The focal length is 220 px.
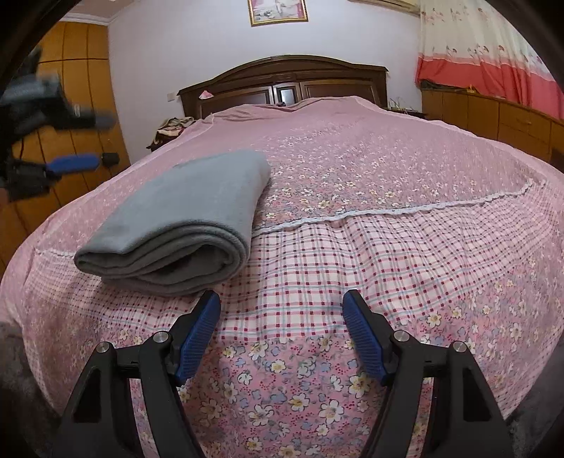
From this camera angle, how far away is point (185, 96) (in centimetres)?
205.2

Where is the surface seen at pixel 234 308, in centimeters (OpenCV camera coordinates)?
(-3.0, 4.4, 12.9)

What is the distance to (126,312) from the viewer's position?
13.2cm

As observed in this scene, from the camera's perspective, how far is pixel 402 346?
68mm

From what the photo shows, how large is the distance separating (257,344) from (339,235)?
0.11m

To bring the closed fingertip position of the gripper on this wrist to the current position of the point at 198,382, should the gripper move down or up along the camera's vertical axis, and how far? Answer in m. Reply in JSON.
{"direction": "down", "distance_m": 0.046}

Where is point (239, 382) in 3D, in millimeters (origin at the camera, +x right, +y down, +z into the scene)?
(-23, 79, 98)

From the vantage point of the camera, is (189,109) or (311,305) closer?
(311,305)

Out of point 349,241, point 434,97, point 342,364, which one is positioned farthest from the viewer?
point 434,97

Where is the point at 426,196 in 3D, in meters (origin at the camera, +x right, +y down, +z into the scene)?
(0.166, -0.048, 0.202)

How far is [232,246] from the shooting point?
0.12m

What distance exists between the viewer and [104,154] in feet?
6.31

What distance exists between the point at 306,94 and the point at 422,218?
2498 mm

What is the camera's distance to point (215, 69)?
1.93m

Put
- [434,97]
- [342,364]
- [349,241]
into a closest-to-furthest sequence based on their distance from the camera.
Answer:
[342,364] < [349,241] < [434,97]

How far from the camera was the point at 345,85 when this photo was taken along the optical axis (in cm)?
195.9

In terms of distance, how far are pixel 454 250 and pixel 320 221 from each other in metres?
0.12

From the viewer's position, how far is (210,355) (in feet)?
0.37

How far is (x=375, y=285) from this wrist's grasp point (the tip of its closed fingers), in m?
0.06

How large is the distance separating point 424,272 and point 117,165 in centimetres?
329.7

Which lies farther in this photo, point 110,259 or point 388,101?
point 388,101

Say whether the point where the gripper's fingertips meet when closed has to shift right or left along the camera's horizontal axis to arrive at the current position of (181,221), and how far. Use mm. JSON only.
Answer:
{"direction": "left", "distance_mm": 56}

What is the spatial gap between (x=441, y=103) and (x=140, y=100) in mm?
3802

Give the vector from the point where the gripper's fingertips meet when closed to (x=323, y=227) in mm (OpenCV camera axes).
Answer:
(35, -46, 52)

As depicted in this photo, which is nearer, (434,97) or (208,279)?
(208,279)

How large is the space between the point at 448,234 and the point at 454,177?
0.15 meters

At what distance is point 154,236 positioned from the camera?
109 mm
